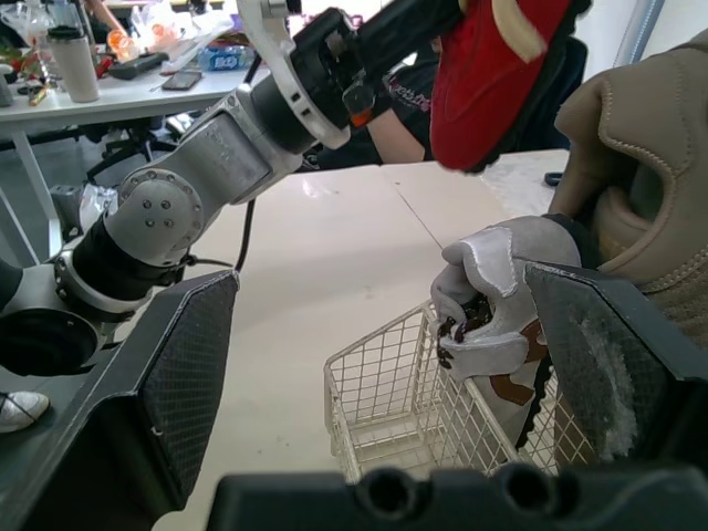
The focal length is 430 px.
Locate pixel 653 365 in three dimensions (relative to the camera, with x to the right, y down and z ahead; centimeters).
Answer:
(4.4, 1.5, 6.2)

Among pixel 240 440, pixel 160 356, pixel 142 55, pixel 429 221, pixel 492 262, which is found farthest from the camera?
pixel 142 55

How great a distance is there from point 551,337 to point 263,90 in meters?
0.204

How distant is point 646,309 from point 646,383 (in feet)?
0.045

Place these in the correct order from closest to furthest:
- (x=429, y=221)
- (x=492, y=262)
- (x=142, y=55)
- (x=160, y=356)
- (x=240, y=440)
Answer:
(x=160, y=356)
(x=492, y=262)
(x=240, y=440)
(x=429, y=221)
(x=142, y=55)

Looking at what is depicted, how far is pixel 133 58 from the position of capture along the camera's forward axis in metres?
1.284

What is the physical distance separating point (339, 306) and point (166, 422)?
408 mm

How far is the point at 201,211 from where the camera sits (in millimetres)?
249

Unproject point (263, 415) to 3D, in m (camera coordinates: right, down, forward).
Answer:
(-0.078, 0.129, 0.366)

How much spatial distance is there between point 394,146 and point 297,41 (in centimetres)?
70.4

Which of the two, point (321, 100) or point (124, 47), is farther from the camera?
point (124, 47)

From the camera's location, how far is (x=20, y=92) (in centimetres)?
105.1

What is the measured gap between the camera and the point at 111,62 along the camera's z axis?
1.210m

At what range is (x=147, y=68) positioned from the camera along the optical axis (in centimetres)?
120.9

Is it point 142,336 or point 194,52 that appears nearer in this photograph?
point 142,336

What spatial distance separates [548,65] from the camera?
183 millimetres

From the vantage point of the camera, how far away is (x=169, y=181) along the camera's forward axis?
240 millimetres

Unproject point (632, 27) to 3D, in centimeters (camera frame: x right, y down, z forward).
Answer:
(58.7, -50.0, 90.0)

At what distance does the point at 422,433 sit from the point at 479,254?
232mm

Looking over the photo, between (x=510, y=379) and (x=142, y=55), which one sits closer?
(x=510, y=379)

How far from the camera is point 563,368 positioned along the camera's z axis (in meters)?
0.087

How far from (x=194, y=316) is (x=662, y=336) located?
77 millimetres

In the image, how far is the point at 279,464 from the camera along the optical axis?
33.3 cm
